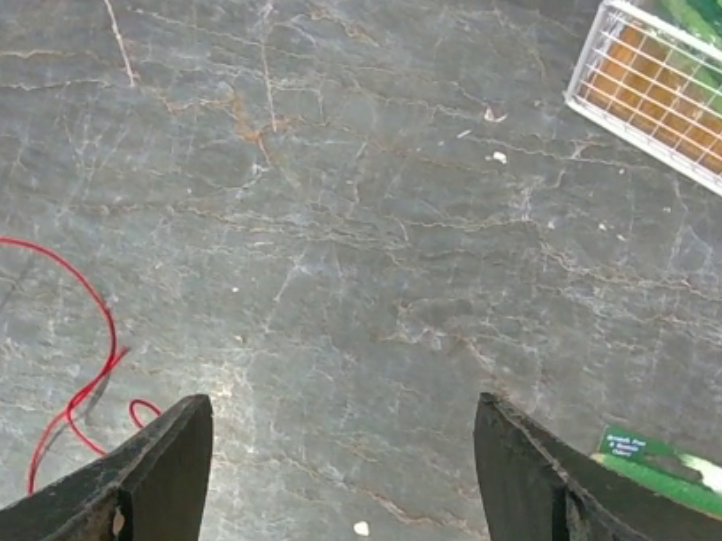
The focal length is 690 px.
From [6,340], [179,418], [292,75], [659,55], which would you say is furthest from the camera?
[292,75]

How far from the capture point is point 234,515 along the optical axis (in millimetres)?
323

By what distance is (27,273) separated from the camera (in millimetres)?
369

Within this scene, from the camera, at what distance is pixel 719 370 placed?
13.03 inches

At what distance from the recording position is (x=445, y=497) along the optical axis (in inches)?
12.60

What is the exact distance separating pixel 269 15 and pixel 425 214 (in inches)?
6.02

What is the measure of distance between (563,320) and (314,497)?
0.150 m

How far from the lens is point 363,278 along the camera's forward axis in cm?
35.6

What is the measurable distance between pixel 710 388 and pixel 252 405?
222mm

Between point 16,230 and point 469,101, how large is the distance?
0.257 metres

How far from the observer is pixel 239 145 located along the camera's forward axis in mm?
385

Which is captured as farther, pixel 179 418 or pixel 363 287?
pixel 363 287

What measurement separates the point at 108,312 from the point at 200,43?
0.164m

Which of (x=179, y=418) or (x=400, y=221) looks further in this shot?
(x=400, y=221)

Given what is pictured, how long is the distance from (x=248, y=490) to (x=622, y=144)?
0.261m

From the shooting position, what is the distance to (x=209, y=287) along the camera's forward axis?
14.18 inches

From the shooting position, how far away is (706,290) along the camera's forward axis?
1.127 ft

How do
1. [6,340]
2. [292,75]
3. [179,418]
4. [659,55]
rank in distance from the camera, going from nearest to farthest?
[179,418]
[659,55]
[6,340]
[292,75]

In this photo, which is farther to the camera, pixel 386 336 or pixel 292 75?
pixel 292 75

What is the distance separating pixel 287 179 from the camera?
37.7 centimetres

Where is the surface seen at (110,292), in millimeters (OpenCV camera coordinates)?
(-132, 12, 363)

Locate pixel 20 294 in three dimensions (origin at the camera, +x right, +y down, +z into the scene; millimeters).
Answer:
(-182, 13, 366)

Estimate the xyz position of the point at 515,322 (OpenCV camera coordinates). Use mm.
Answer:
(77, 26, 344)
